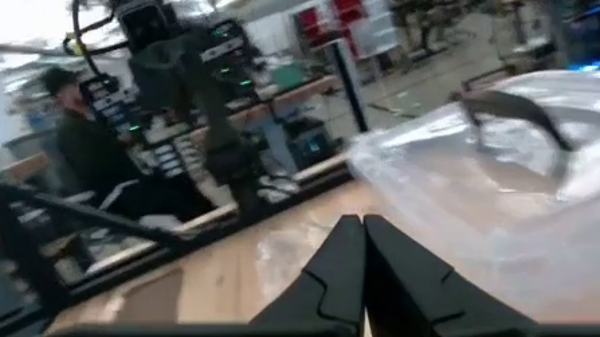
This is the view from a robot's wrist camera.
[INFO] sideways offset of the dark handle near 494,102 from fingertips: Right by 9.7 centimeters.
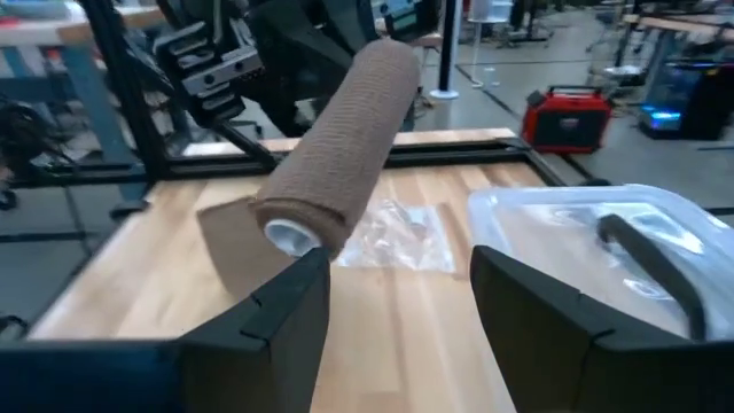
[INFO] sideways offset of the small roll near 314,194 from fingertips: Left by 2.8 centimeters.
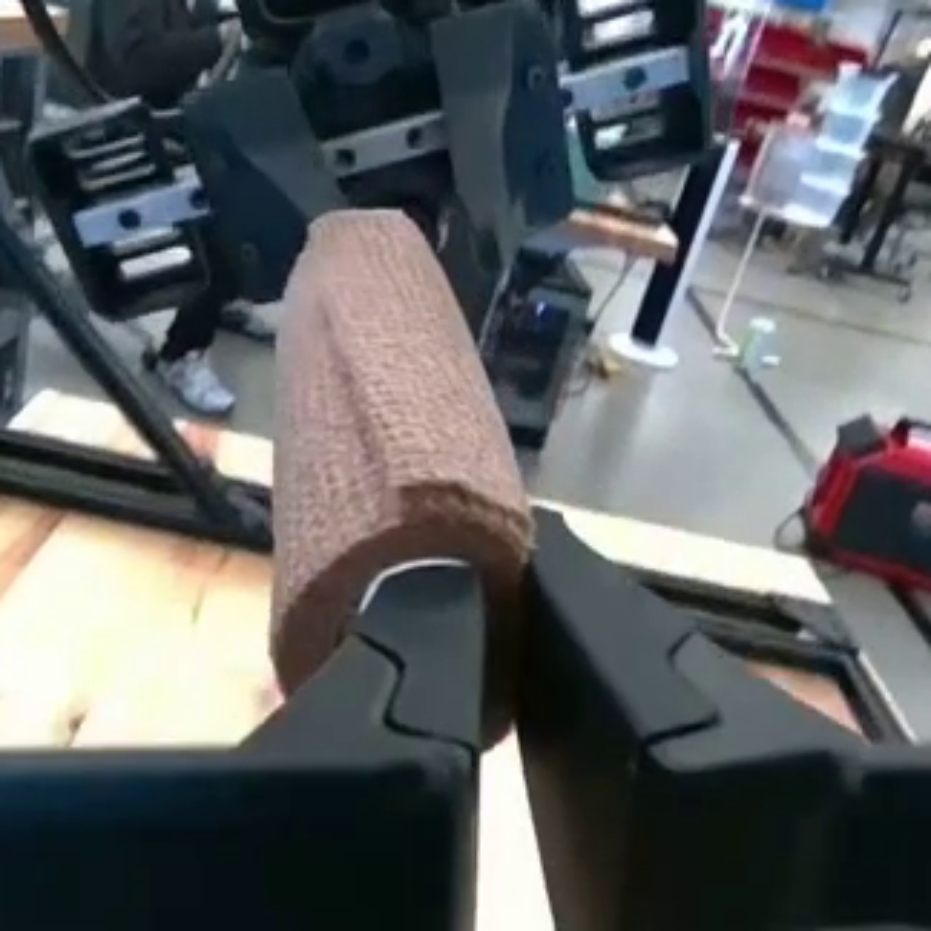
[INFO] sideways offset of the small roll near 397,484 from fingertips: Left by 1.1 centimeters.
